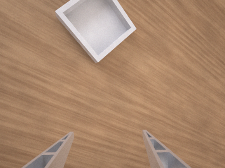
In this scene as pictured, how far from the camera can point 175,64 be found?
298mm

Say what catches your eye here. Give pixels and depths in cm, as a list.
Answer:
- tray (96,21): 22.9 cm

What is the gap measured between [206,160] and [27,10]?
51.7 cm

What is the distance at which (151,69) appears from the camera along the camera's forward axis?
0.915 feet

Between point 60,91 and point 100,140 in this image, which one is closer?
point 60,91

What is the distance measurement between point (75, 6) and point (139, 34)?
0.412ft

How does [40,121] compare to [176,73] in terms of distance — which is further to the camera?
[176,73]

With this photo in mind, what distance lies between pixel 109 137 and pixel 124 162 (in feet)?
0.227

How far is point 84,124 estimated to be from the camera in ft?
0.799

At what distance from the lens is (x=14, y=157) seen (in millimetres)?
213

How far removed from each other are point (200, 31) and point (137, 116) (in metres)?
0.251

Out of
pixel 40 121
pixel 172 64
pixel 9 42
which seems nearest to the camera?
pixel 9 42

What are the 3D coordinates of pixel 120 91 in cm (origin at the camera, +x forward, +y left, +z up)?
(26.0, -1.5, -1.4)

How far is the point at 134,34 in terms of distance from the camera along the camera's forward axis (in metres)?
0.258

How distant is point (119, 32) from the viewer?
9.66 inches

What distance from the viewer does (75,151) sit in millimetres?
243

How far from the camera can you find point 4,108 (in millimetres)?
202

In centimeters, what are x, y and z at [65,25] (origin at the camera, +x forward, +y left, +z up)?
(20.6, 7.3, 9.1)
